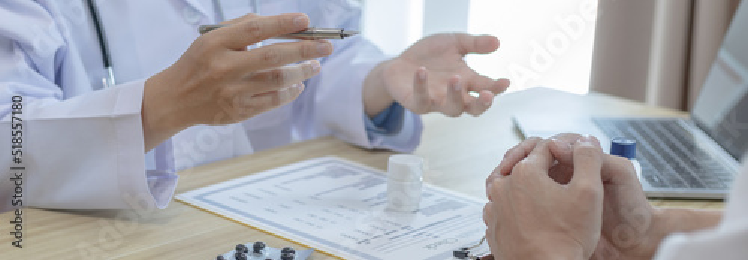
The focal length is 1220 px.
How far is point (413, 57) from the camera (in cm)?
138.0
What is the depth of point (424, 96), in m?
1.290
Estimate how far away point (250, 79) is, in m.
1.106
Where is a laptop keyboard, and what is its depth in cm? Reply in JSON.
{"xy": [669, 153], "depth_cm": 133.9}
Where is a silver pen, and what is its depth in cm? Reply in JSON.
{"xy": [299, 35], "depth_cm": 110.0}
